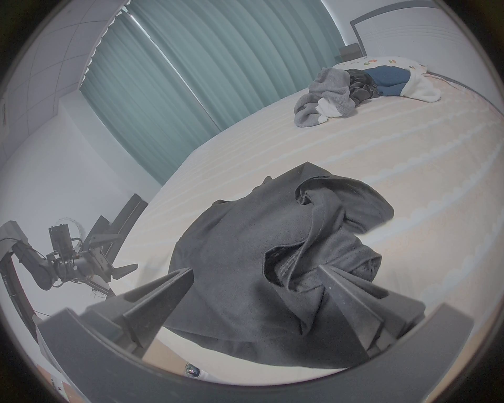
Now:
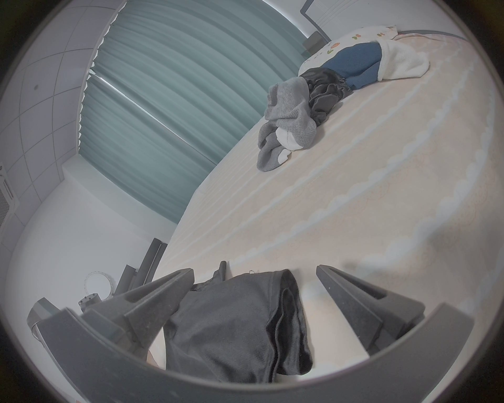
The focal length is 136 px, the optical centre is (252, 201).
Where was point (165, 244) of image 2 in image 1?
[146, 201]
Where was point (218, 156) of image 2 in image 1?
[226, 124]
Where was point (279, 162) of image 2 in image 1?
[319, 122]
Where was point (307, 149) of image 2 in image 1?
[344, 118]
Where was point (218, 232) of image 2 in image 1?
[247, 165]
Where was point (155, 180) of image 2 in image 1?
[151, 133]
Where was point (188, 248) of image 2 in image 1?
[196, 187]
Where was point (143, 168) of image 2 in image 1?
[143, 117]
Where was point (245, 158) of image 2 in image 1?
[269, 122]
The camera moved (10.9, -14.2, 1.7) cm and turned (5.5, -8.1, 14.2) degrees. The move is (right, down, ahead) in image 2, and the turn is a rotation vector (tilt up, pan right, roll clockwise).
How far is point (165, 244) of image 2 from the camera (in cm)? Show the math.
In image 1: (146, 201)
Lens distortion: too large to triangulate
Depth by eye ≈ 213.0 cm
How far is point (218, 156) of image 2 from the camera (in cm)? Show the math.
In image 1: (226, 124)
Lens distortion: too large to triangulate
Depth by eye ≈ 157.5 cm
